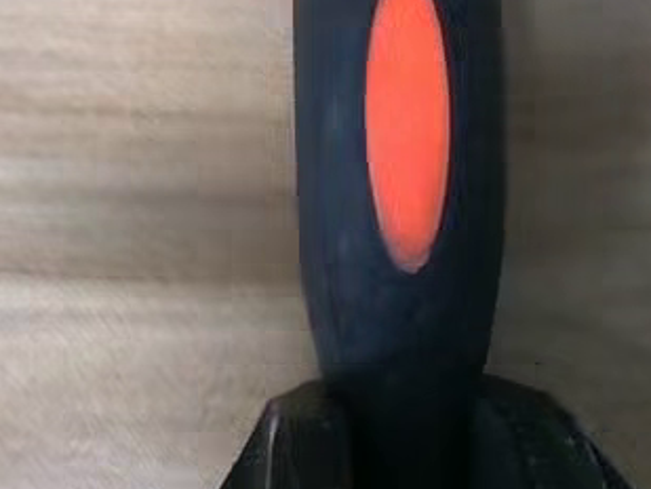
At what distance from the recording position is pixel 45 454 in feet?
0.358

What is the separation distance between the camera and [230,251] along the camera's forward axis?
111 millimetres

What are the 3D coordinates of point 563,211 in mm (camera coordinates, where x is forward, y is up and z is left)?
(109, 4, -31)

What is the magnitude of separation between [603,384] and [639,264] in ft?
0.054

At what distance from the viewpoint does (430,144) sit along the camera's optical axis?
0.089 meters

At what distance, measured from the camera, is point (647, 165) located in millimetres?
110

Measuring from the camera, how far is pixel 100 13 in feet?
0.371

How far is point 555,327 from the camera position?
10.8cm

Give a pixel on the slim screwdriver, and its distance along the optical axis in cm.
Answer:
(397, 184), 8.9 cm

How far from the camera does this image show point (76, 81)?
0.369ft

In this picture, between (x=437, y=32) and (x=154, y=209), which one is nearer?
(x=437, y=32)

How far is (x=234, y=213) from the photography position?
11.1 cm

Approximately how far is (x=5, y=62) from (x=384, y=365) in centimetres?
6.6

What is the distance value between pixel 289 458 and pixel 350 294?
0.068 feet

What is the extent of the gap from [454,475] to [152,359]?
4.4 cm

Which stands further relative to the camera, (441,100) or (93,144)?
(93,144)

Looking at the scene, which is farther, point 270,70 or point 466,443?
point 270,70

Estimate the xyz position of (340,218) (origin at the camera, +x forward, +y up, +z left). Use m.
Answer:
(0.091, 0.003, -0.002)
